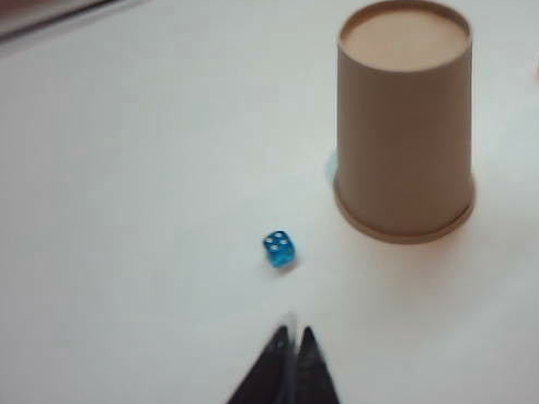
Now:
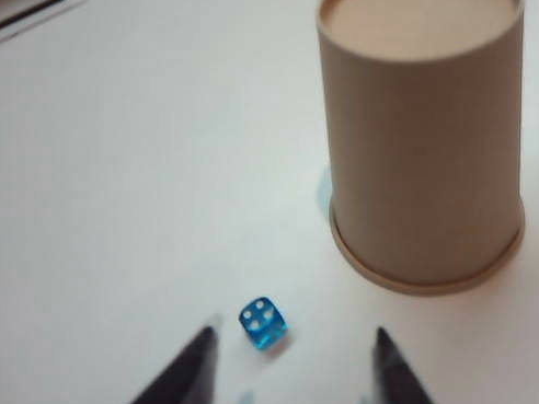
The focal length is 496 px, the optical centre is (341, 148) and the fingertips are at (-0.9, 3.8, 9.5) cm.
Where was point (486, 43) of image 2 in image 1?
[446, 62]
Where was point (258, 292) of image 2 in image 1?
[277, 227]
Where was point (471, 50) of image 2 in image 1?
[436, 67]
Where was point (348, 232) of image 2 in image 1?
[346, 194]
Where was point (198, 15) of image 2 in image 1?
[243, 21]
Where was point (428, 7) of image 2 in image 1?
[413, 38]
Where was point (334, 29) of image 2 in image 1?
[349, 46]
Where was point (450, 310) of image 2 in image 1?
[413, 254]
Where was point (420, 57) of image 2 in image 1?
[402, 69]
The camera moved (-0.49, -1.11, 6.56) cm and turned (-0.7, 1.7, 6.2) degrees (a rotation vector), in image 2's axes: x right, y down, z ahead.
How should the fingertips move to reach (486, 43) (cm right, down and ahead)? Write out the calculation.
In image 1: (446, 62)
Lens distortion: small
Corrected for the turn = (446, 62) rotated by (0.7, -1.7, -6.2) degrees = (421, 46)
Parallax in x = 421 − 486 = -65 px
Pixels from centre = 421 − 341 = 80 px
Depth = (focal length × move right − pixels from centre × move ahead) ÷ parallax = (496 × (-0.49) − 80 × 6.56) ÷ (-65) = (-243.04 − 524.8) ÷ (-65) = -767.84 ÷ (-65) = 11.8 cm
Right of the camera = (x − centre x) × depth ÷ focal length = (486 − 341) × 11.8 ÷ 496 = 3.4 cm
Down from the camera = (y − centre y) × depth ÷ focal length = (43 − 148) × 11.8 ÷ 496 = -2.5 cm
Offset = (right, down, depth) − fingertips = (3.4, -2.5, 11.8) − (-0.9, 3.8, 9.5) = (4.3, -6.3, 2.3) cm
Is that point where the fingertips would close? no
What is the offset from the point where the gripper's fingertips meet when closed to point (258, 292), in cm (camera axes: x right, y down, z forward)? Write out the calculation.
In image 1: (277, 227)
Lens distortion: small
Corrected for the turn = (277, 227) rotated by (0.7, -1.7, -6.2) degrees = (271, 228)
Parallax in y = 228 − 292 = -64 px
Pixels from centre = 228 − 148 = 80 px
Depth = (focal length × move down − pixels from centre × move ahead) ÷ parallax = (496 × (-1.11) − 80 × 6.56) ÷ (-64) = (-550.56 − 524.8) ÷ (-64) = -1075.36 ÷ (-64) = 16.8 cm
Right of the camera = (x − centre x) × depth ÷ focal length = (258 − 341) × 16.8 ÷ 496 = -2.8 cm
Down from the camera = (y − centre y) × depth ÷ focal length = (292 − 148) × 16.8 ÷ 496 = 4.9 cm
Offset = (right, down, depth) − fingertips = (-2.8, 4.9, 16.8) − (-0.9, 3.8, 9.5) = (-1.9, 1.1, 7.3) cm
Is that point where the fingertips would close? no
